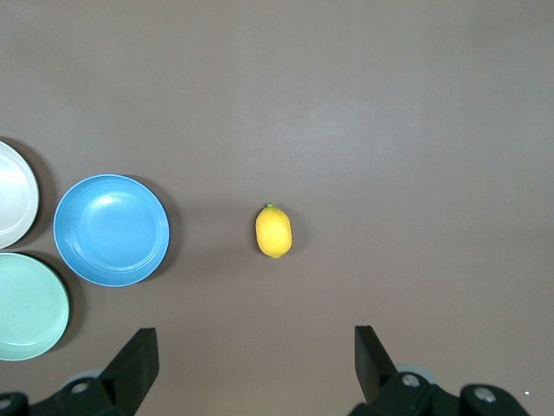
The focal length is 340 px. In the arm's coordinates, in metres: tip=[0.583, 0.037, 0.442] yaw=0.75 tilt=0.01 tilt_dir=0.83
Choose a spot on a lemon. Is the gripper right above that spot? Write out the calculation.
Lemon: at (273, 233)
Where the gripper would land: (267, 218)
Gap right in the image ≈ 0.009 m
Gap up in the image ≈ -0.022 m
Image right, in the arm's axes = (cos(yaw), sin(yaw)) = (cos(0.75), sin(0.75)) = (0.732, 0.682)
Image up, in the arm's axes = (-sin(yaw), cos(yaw)) = (-0.682, 0.732)
Move = gap right · image right + gap up · image up = 0.009 · (0.732, 0.682) + (-0.022) · (-0.682, 0.732) = (0.022, -0.010) m
New position = tip + move = (0.583, 0.037) + (0.022, -0.010) = (0.605, 0.027) m
Length of the move = √(0.022² + (-0.010)²) = 0.024 m
Lined up (within 0.02 m)? 0.024 ≥ 0.02, so no
